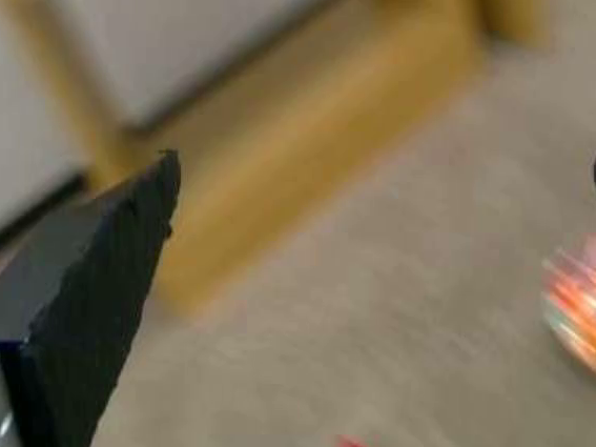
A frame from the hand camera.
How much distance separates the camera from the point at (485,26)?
84.0 cm
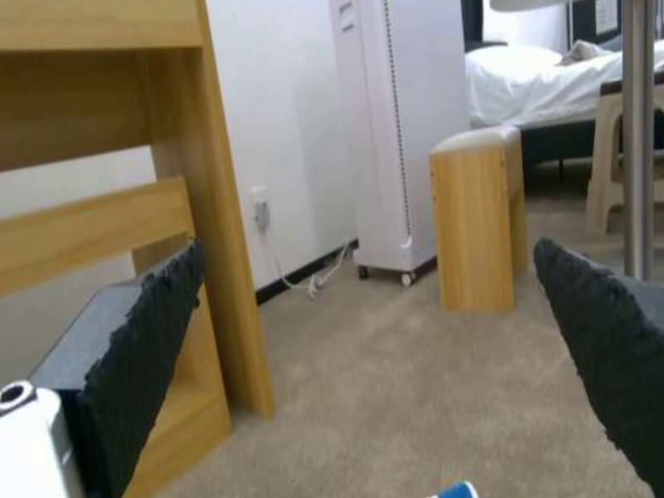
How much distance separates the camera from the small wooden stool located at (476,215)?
117.5 cm
